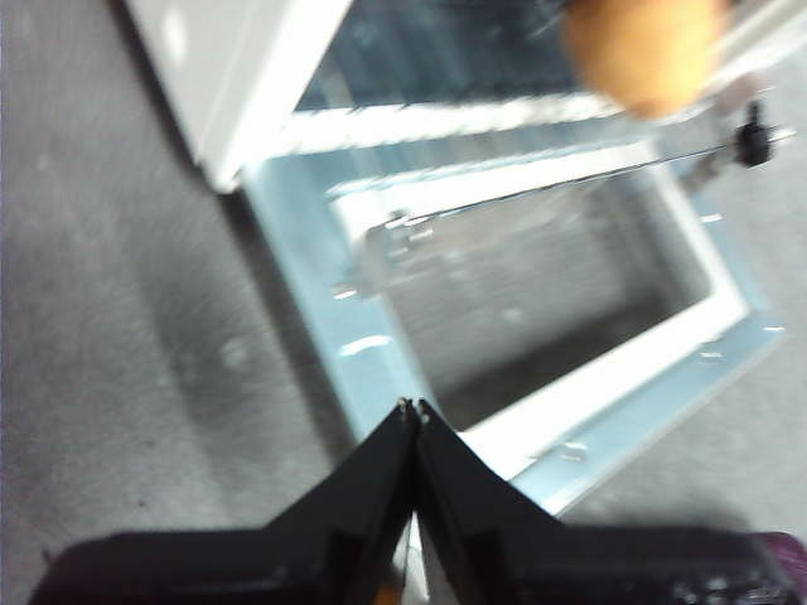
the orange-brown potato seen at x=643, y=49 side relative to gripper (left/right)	right
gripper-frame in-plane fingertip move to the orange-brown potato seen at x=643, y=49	0.094 meters to the right / 0.086 meters up
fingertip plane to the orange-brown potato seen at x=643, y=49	0.153 meters
